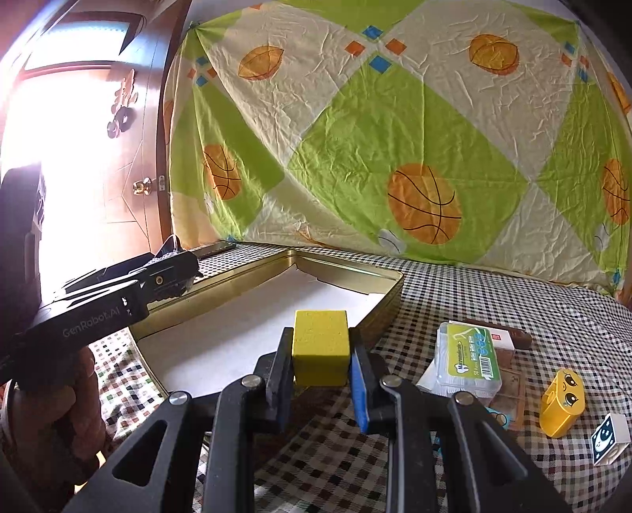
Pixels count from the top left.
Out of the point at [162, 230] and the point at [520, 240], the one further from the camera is the point at [162, 230].
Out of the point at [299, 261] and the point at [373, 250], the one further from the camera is the point at [373, 250].
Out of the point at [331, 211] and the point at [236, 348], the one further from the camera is the point at [331, 211].
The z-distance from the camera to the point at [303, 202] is 55.4 centimeters.
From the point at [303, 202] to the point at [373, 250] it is 19.8 centimeters.
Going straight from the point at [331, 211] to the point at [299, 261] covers 18.8 centimeters.
